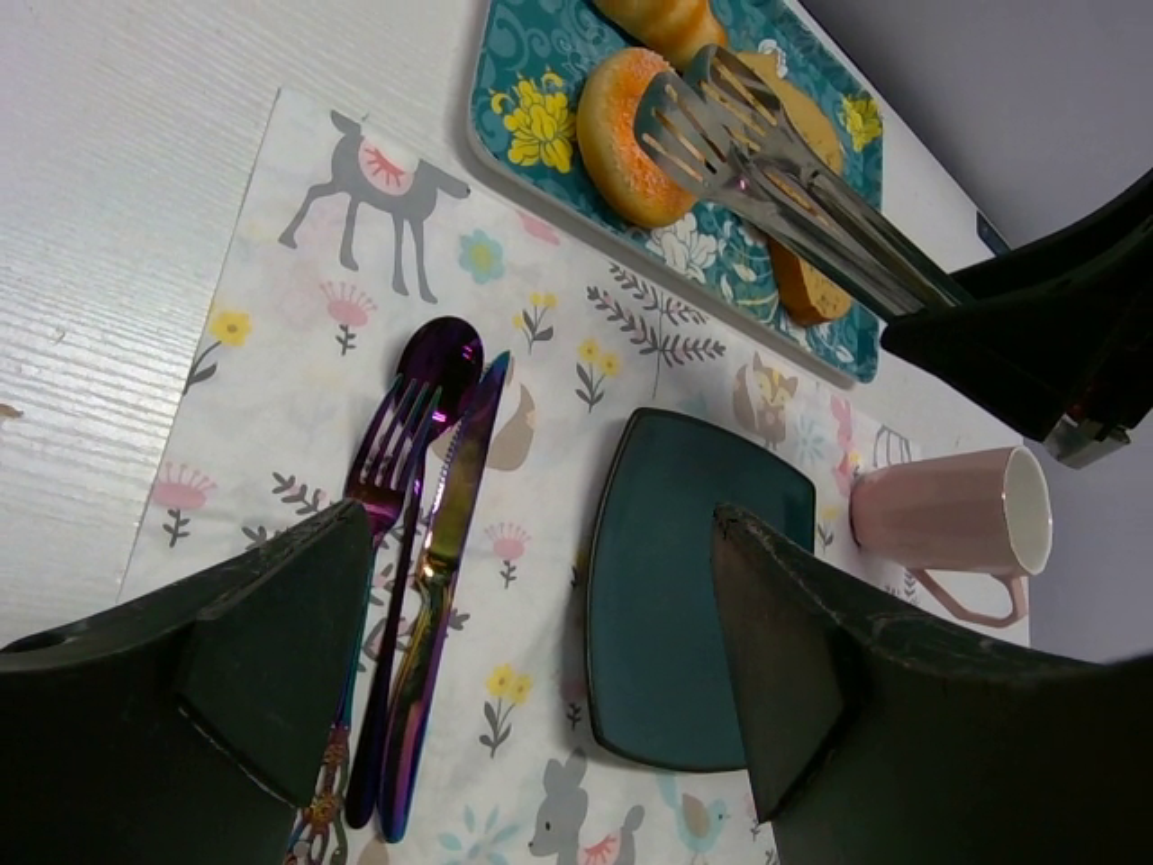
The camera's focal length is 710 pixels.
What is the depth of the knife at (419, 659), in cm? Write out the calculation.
Physical size: about 19.3 cm
Endpoints: (382, 829), (481, 379)
Apparent size = sqrt((481 - 382)^2 + (829 - 379)^2) = 461 px
Distance = focal length * physical size / apparent size = 710 * 19.3 / 461 = 29.7 cm
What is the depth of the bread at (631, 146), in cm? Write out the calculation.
Physical size: about 9.4 cm
Endpoints: (614, 55), (647, 226)
Apparent size = sqrt((647 - 614)^2 + (226 - 55)^2) = 174 px
Distance = focal length * physical size / apparent size = 710 * 9.4 / 174 = 38.4 cm
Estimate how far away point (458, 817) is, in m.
0.301
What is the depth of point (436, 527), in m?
0.308
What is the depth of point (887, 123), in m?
0.653
